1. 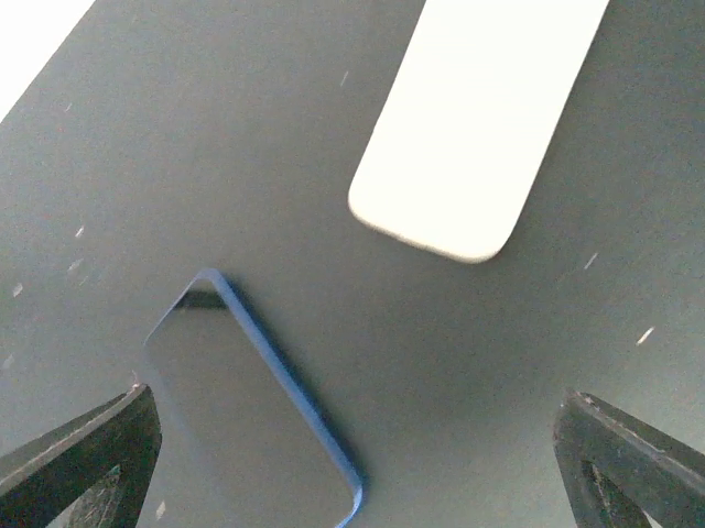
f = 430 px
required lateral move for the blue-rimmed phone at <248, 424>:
left
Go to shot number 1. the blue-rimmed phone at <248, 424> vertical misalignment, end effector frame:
down 9.9 cm
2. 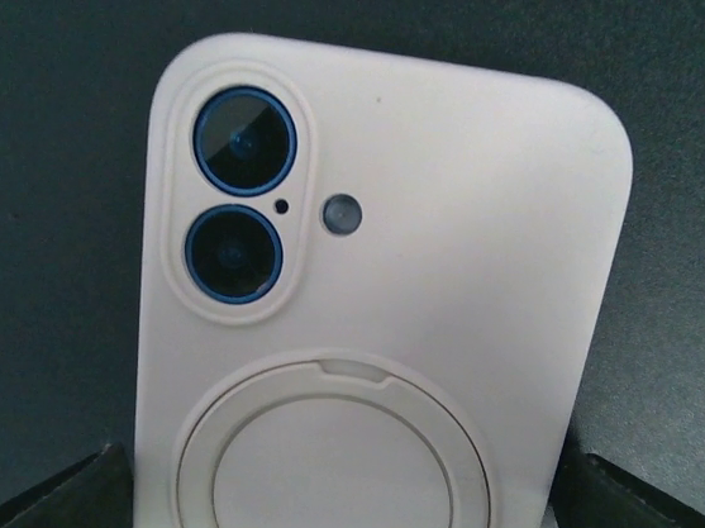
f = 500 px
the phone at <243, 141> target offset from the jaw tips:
left 1.6 cm, then up 6.1 cm, then forward 0.8 cm
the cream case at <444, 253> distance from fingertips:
4.7 cm
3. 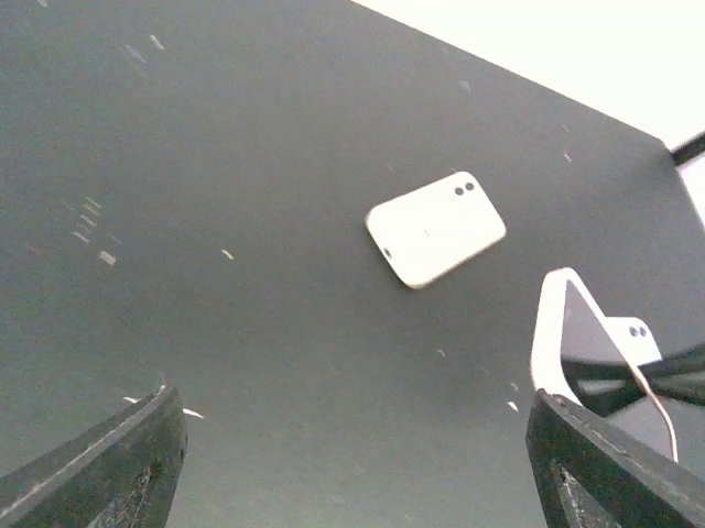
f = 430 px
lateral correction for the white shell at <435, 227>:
right
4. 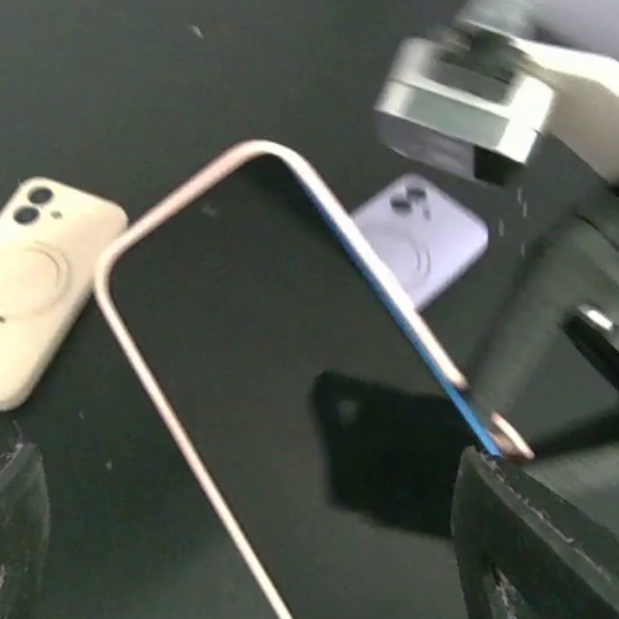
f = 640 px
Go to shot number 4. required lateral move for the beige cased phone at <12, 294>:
left
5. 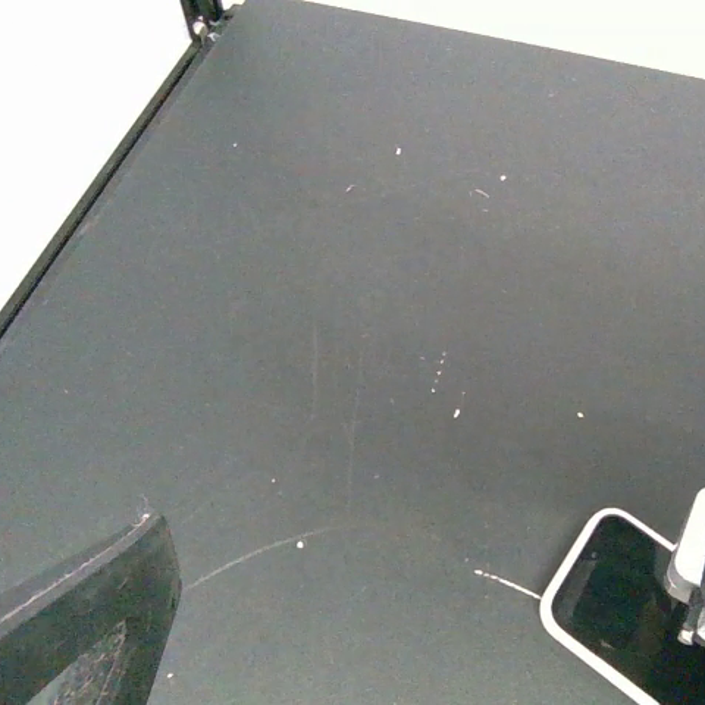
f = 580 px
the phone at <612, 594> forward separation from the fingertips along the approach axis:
14.1 cm
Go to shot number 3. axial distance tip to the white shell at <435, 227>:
30.3 cm
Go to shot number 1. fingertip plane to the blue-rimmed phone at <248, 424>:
9.4 cm
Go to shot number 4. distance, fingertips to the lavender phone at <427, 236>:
35.7 cm
